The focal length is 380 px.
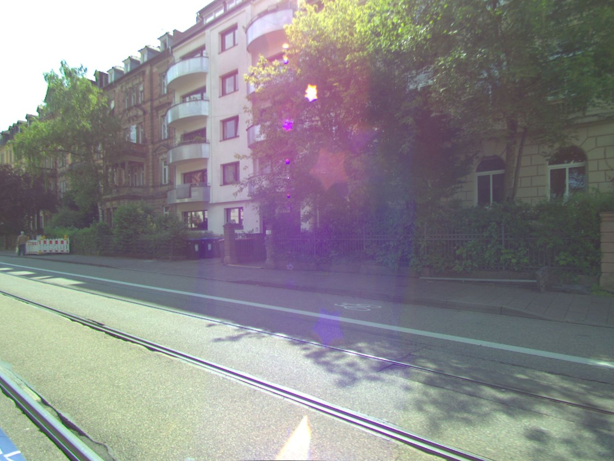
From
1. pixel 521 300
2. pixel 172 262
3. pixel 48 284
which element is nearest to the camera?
pixel 521 300

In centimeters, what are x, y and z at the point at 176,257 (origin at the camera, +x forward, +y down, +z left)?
(1940, 133, 676)

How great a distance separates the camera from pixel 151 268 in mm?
16865

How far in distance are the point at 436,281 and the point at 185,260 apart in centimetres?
1342

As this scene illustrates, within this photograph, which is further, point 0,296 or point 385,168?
point 385,168

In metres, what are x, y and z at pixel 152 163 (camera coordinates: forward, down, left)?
(30.99, -5.44, 12.83)

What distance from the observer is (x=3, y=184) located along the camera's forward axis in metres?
37.0

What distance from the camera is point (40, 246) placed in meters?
28.3

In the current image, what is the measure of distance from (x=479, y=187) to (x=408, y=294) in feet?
30.3

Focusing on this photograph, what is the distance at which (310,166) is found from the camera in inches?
466

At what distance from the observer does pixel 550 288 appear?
8.88 meters

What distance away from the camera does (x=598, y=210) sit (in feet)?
28.2

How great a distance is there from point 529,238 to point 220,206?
19.6m

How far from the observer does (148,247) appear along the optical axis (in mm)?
20658

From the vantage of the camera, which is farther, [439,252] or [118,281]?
[118,281]

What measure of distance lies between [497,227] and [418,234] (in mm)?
2032

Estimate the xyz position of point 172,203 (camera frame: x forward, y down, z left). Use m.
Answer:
(27.06, -1.92, 9.74)

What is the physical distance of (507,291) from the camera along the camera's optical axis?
8.93 m

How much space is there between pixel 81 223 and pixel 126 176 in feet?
32.7

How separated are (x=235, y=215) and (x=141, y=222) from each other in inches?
279

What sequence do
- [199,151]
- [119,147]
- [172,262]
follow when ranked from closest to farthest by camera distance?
[172,262] < [199,151] < [119,147]

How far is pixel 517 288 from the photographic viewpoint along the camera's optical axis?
924 centimetres
